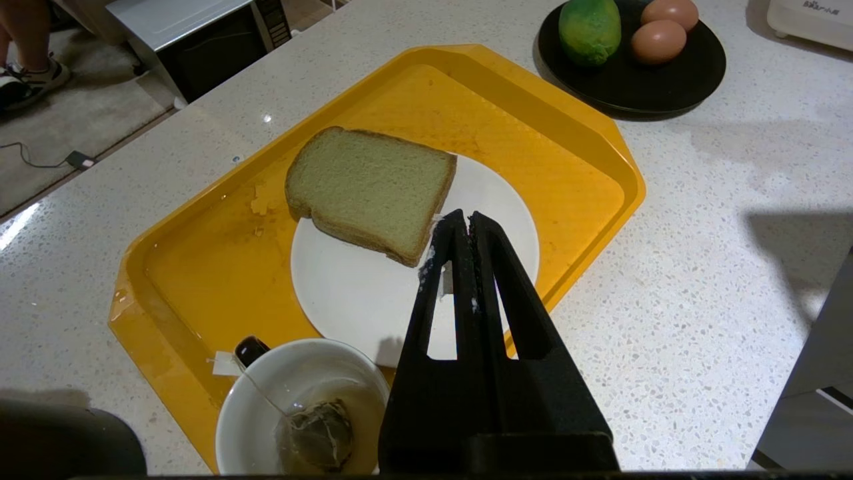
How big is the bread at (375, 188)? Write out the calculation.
True size ≈ 13.2 cm
Endpoints: (296, 157), (436, 212)
Size in pixels = √((436 - 296)² + (212 - 157)²) = 150 px
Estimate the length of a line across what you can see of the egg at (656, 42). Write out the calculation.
True size ≈ 5.7 cm
Endpoints: (633, 50), (685, 33)
Size in pixels = √((685 - 633)² + (50 - 33)²) = 55 px
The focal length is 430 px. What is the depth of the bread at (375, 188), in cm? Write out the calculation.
Depth = focal length · true size / size in pixels = 430 · 13.2 / 150 = 37.8 cm
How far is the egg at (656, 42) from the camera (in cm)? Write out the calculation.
Depth = focal length · true size / size in pixels = 430 · 5.7 / 55 = 44.6 cm
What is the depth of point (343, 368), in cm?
27.7
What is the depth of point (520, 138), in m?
0.443
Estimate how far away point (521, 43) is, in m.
0.514
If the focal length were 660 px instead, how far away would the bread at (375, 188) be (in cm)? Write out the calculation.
Depth = focal length · true size / size in pixels = 660 · 13.2 / 150 = 58.1 cm
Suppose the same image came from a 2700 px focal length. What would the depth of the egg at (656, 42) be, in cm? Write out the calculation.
Depth = focal length · true size / size in pixels = 2700 · 5.7 / 55 = 279.8 cm
